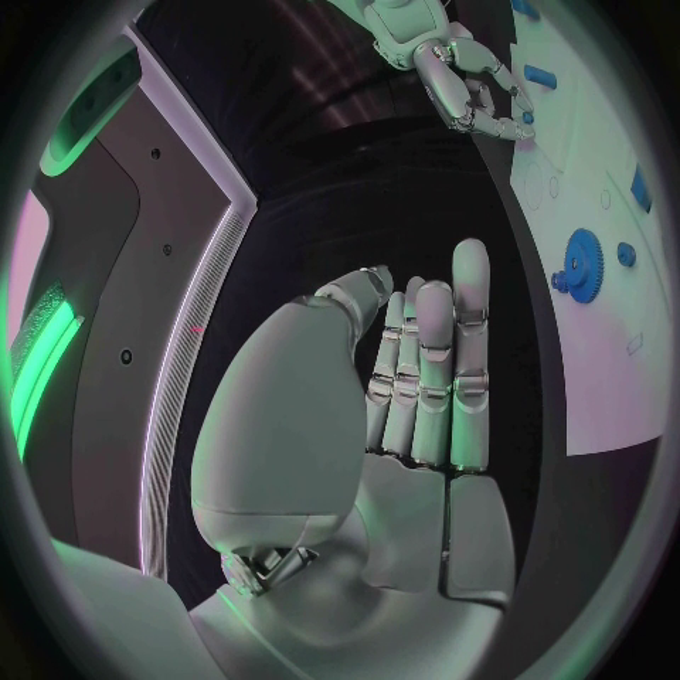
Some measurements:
Q: Is the spot at pixel 186,224 or is the spot at pixel 242,220 the farther one from the camera?
A: the spot at pixel 242,220
Q: Is the spot at pixel 410,265 or is the spot at pixel 231,291 the farther one from the camera?
A: the spot at pixel 231,291
Q: Is the spot at pixel 398,173 or is the spot at pixel 208,301 the farther one from the camera?
A: the spot at pixel 208,301
Q: Find the real distance, not the image one, between the spot at pixel 186,224 and the spot at pixel 223,252. Measure in centimetres. Round it.
A: roughly 38cm
